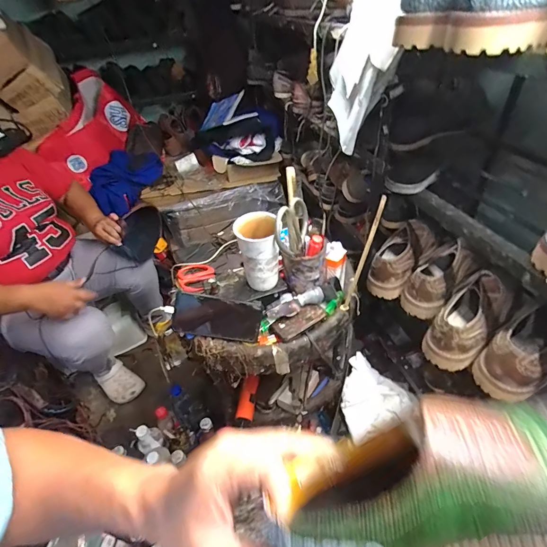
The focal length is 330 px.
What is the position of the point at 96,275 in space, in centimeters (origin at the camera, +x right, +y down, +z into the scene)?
(-53.9, 0.6, 99.2)

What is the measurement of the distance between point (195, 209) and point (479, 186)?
941 mm

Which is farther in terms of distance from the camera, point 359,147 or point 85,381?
point 85,381

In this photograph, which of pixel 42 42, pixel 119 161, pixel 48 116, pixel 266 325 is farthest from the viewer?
pixel 42 42

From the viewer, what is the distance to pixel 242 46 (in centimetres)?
127.8

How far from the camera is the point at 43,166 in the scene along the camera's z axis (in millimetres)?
1229

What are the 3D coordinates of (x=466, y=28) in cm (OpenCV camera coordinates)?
(21.6, -27.3, 36.3)

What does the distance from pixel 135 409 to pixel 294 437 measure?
104.9cm

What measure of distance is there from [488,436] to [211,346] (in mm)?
470

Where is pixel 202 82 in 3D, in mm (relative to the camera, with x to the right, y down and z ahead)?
(-306, -826, 1407)

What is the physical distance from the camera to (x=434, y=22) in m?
0.397

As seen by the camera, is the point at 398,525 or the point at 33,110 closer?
the point at 398,525

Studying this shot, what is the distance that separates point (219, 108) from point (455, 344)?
1.195m

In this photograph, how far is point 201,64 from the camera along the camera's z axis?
131.6cm

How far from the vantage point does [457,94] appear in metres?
0.758

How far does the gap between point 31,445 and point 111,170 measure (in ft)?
3.778

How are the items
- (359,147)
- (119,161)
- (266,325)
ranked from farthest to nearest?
1. (119,161)
2. (359,147)
3. (266,325)

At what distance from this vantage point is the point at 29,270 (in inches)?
35.64

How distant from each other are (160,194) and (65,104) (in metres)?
0.431

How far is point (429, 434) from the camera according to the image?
7.65 inches

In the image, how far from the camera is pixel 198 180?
4.214 feet

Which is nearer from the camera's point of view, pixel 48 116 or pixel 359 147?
pixel 359 147

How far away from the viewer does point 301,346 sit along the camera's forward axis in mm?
592
